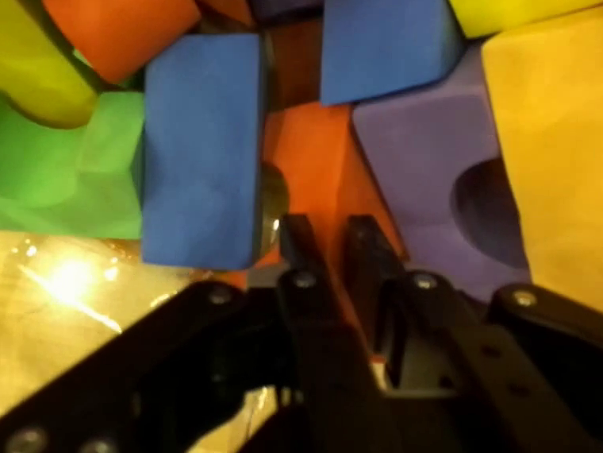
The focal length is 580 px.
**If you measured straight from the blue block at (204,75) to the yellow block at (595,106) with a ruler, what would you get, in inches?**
around 4 in

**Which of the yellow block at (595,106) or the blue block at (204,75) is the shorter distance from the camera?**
the yellow block

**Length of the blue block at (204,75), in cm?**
around 7 cm

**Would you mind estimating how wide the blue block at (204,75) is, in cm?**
around 3 cm

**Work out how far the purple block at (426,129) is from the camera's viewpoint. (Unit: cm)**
around 15 cm

